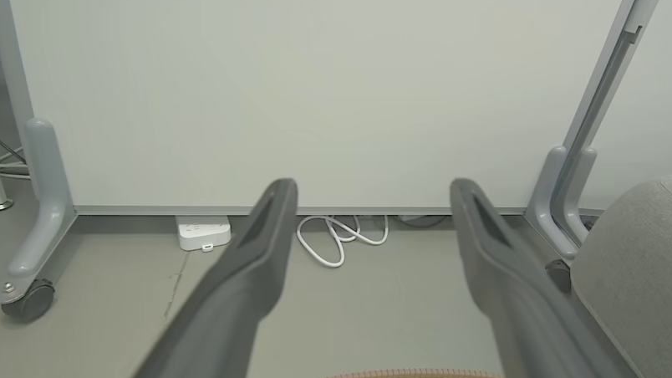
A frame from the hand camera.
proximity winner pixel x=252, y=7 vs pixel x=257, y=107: pixel x=252, y=7
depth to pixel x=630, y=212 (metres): 0.550
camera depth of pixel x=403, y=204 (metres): 0.865
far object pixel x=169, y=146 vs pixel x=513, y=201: pixel x=513, y=201
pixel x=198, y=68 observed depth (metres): 0.667
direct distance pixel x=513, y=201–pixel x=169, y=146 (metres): 0.719
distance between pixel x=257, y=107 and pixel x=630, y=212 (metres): 0.615
